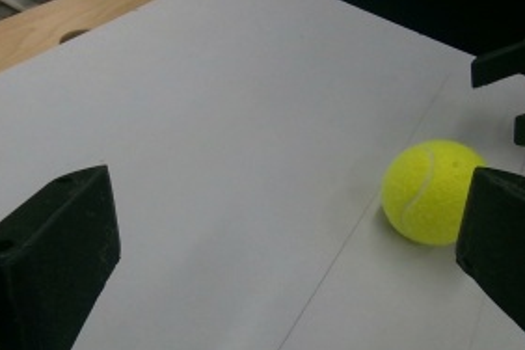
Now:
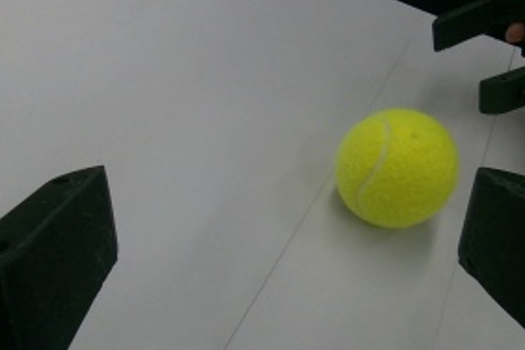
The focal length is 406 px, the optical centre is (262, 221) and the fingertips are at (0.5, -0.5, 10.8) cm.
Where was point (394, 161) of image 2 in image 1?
[437, 185]
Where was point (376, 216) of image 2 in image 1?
[419, 234]
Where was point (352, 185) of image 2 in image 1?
[398, 205]
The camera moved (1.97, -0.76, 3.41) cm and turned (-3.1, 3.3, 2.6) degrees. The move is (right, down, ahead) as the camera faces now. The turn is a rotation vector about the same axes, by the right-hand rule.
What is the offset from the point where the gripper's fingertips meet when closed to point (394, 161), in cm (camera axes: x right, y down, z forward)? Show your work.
In image 1: (437, 185)
Lens distortion: small
With the camera's turn undone = (437, 185) rotated by (3.1, -3.3, -2.6) degrees = (409, 157)
Shift in x = 409 - 394 = 15 px
Pixels from centre = 409 - 262 = 147 px
Depth = (focal length · move right - pixels from centre · move ahead) / shift = (406 · 1.97 - 147 · 3.41) / 15 = (799.82 - 501.27) / 15 = 298.55 / 15 = 19.9 cm
Right of the camera = (x - centre x) · depth / focal length = (394 - 262) · 19.9 / 406 = 6.5 cm
Down from the camera = (y - centre y) · depth / focal length = (161 - 221) · 19.9 / 406 = -2.9 cm
Offset = (right, down, depth) - fingertips = (6.5, -2.9, 19.9) - (0.5, -0.5, 10.8) = (6.0, -2.4, 9.1) cm
Is that point where the fingertips would close? no
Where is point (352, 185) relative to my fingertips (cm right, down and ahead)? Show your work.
In image 1: (398, 205)
Lens distortion: small
With the camera's turn undone = (398, 205) rotated by (3.1, -3.3, -2.6) degrees = (372, 178)
Shift in x = 372 - 352 = 20 px
Pixels from centre = 372 - 262 = 110 px
Depth = (focal length · move right - pixels from centre · move ahead) / shift = (406 · 1.97 - 110 · 3.41) / 20 = (799.82 - 375.1) / 20 = 424.72 / 20 = 21.2 cm
Right of the camera = (x - centre x) · depth / focal length = (352 - 262) · 21.2 / 406 = 4.7 cm
Down from the camera = (y - centre y) · depth / focal length = (185 - 221) · 21.2 / 406 = -1.9 cm
Offset = (right, down, depth) - fingertips = (4.7, -1.9, 21.2) - (0.5, -0.5, 10.8) = (4.2, -1.4, 10.4) cm
Is that point where the fingertips would close? no
